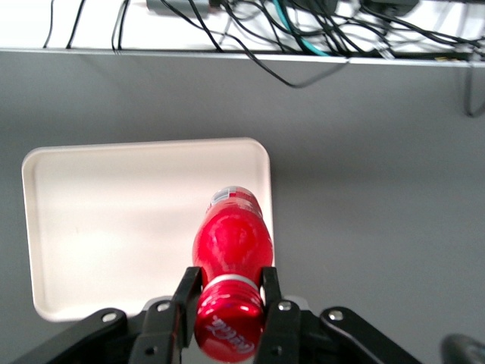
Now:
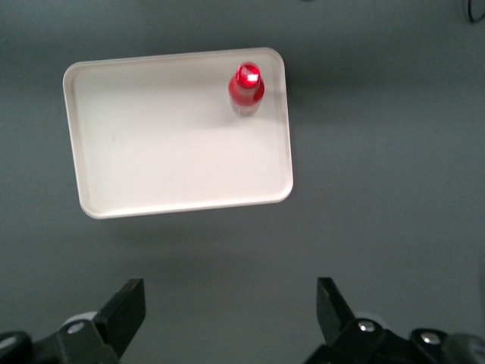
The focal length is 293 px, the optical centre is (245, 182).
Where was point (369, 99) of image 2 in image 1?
[361, 195]
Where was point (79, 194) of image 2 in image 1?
[33, 291]
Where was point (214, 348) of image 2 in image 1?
out of view
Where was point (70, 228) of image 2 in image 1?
[19, 329]
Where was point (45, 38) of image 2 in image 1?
[7, 119]
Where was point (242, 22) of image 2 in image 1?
[224, 109]
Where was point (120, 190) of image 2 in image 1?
[80, 287]
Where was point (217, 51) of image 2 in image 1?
[195, 139]
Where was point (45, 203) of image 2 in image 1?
out of view
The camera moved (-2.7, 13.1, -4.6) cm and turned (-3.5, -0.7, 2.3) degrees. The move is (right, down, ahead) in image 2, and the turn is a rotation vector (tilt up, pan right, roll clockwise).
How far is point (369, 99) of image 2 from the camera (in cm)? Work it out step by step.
In image 1: (361, 195)
Lens distortion: small
With the camera's turn undone = (361, 195) rotated by (3.5, 0.7, -2.3) degrees = (365, 172)
Shift in y = 172 − 99 = 73 px
Pixels from centre = 172 − 182 = -10 px
Depth = (focal length × move down − pixels from centre × move ahead) ÷ shift = (293 × 13.1 − (-10) × (-4.6)) ÷ 73 = (3838.3 − 46) ÷ 73 = 3792.3 ÷ 73 = 51.9 cm
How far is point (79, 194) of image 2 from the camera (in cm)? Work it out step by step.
In image 1: (33, 291)
Lens distortion: small
With the camera's turn undone = (33, 291) rotated by (3.5, 0.7, -2.3) degrees = (47, 278)
Shift in y = 278 − 194 = 84 px
Pixels from centre = 278 − 182 = 96 px
Depth = (focal length × move down − pixels from centre × move ahead) ÷ shift = (293 × 13.1 − 96 × (-4.6)) ÷ 84 = (3838.3 − (-441.6)) ÷ 84 = 4279.9 ÷ 84 = 51.0 cm
